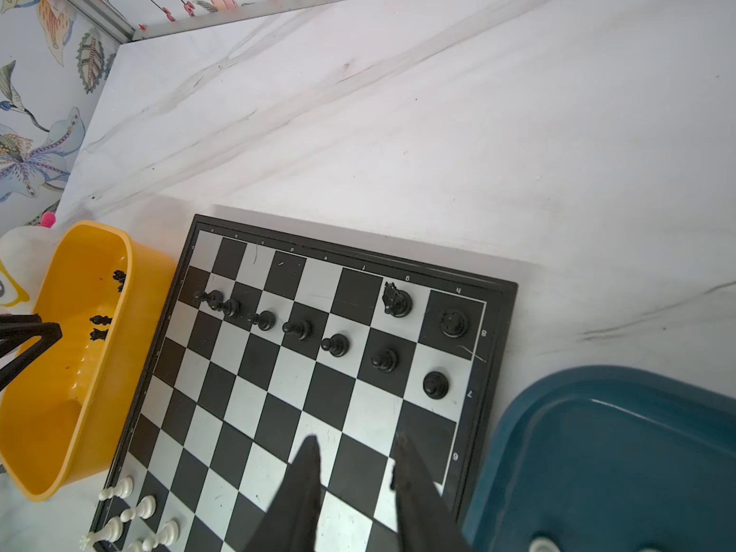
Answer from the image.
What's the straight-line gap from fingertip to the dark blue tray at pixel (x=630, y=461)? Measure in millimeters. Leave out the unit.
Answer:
172
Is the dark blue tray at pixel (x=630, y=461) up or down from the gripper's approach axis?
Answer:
down
